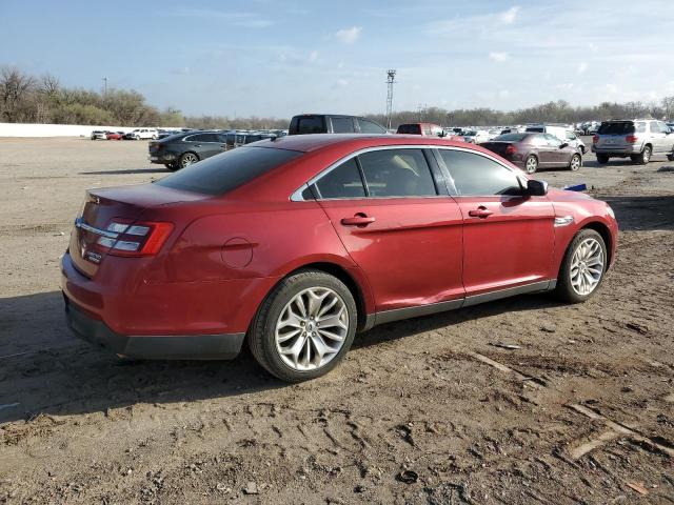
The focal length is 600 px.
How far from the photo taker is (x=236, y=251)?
3572 millimetres

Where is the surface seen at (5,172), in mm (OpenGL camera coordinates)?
(-11841, 2880, -21453)

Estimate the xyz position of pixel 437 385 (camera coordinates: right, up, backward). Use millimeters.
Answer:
(658, -872, -3926)

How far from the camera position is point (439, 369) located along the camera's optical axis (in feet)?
13.7

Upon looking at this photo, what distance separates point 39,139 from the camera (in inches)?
2783

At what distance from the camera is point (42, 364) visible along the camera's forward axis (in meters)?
4.11

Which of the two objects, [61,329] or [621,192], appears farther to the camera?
[621,192]

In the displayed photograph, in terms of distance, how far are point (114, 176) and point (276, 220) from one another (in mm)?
18358

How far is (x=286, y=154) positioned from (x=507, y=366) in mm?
2169

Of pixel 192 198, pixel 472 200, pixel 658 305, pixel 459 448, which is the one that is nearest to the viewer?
pixel 459 448

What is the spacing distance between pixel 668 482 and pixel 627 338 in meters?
2.13

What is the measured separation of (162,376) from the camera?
4.05 meters

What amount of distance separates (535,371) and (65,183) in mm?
16110

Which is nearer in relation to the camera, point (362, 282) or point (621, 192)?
point (362, 282)

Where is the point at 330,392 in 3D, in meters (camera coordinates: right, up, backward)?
(-0.04, -0.90, -3.84)

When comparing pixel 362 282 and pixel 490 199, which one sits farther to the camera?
pixel 490 199

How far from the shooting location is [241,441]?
322 cm

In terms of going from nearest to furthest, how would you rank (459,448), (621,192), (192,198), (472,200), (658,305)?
(459,448) < (192,198) < (472,200) < (658,305) < (621,192)

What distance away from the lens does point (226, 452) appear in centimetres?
310

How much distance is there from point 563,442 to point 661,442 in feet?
1.74

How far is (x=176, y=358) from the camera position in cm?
359

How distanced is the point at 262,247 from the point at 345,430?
1.17 m

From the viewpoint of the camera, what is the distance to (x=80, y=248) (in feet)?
12.6
